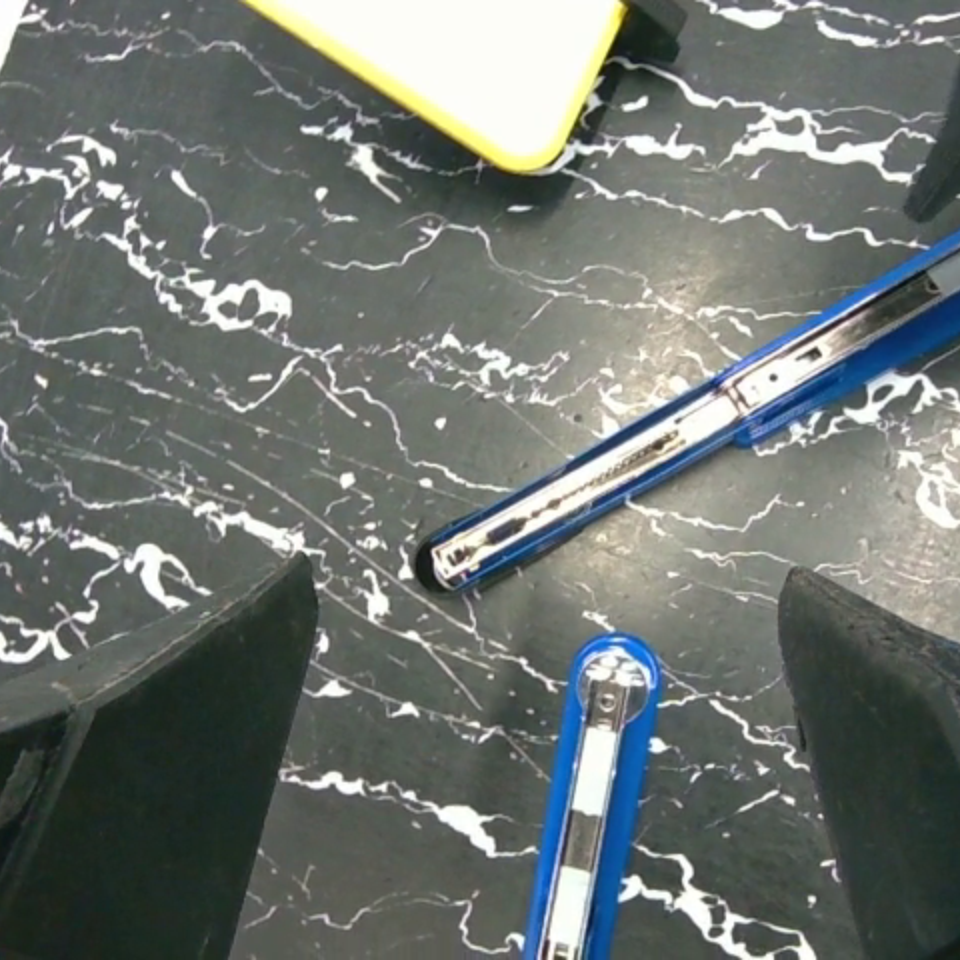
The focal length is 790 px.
The yellow-rimmed whiteboard at pixel (497,71) is how far from the camera? Use mm.
Answer: 308 mm.
In which direction and by how much should the end effector translate sideways to align with the yellow-rimmed whiteboard at pixel (497,71)? Use mm.
Answer: 22 mm to the left.
